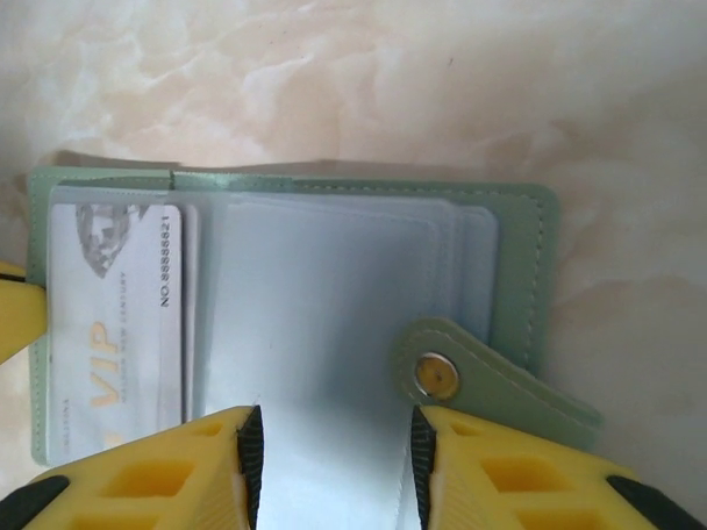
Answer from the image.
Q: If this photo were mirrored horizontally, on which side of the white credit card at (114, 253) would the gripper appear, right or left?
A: Left
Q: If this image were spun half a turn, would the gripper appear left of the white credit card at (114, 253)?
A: Yes
